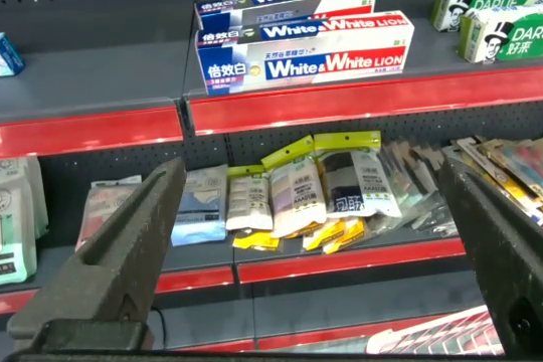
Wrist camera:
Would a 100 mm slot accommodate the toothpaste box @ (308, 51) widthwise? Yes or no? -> yes
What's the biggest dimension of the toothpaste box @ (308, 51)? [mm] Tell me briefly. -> The span of the toothpaste box @ (308, 51) along its longest direction is 224 mm.
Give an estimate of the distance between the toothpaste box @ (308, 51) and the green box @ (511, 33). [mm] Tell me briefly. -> Measured point to point, the toothpaste box @ (308, 51) and the green box @ (511, 33) are 235 mm apart.
